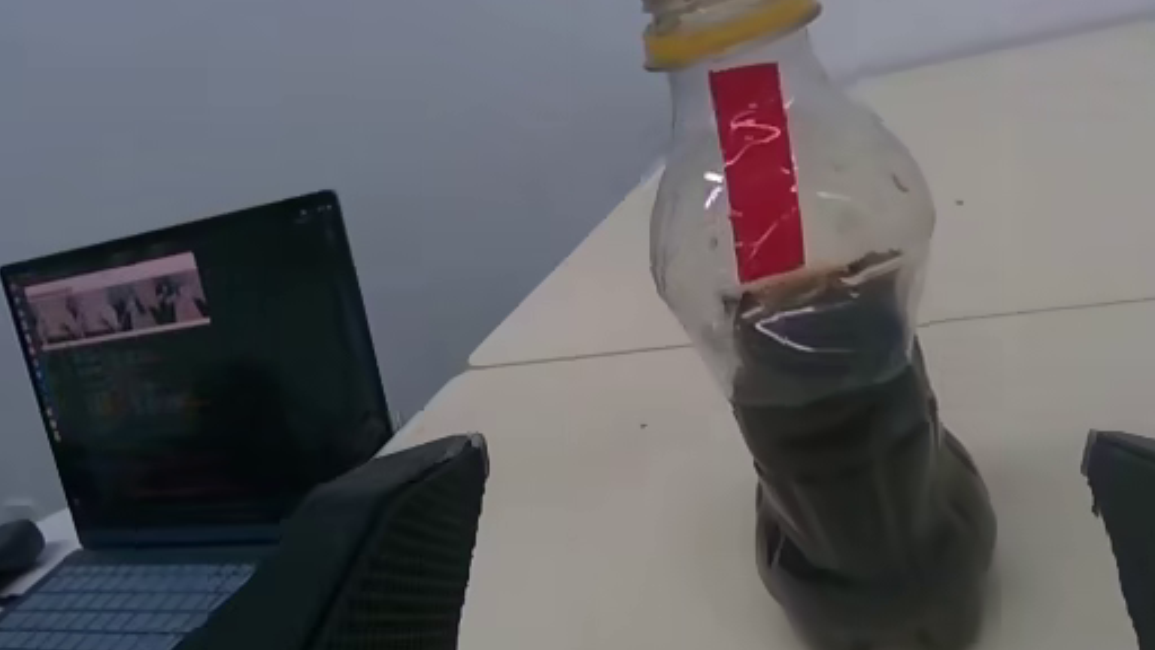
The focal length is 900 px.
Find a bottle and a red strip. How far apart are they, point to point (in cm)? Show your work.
Bottle: at (795, 206), depth ~ 15.5 cm
Red strip: at (761, 177), depth ~ 15.4 cm
Offset across the image ~ 0.8 cm
Depth offset = 15.5 - 15.4 = 0.1 cm
Straight-line distance = sqrt(offset across the image**2 + depth offset**2) = sqrt(0.8**2 + 0.1**2) = 0.8 cm
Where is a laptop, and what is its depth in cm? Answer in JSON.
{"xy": [129, 335], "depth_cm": 61.4}
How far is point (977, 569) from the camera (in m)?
0.184
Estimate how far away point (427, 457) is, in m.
0.090
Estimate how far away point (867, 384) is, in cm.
15.9
